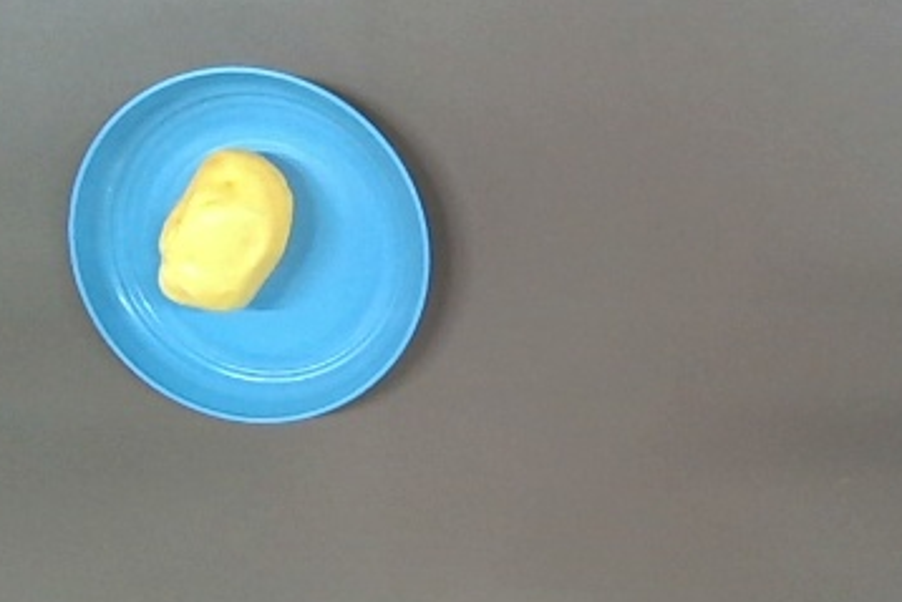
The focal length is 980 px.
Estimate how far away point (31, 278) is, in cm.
56.1
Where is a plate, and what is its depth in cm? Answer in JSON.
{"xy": [333, 318], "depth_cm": 55.5}
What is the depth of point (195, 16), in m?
0.521
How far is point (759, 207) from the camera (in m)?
0.541
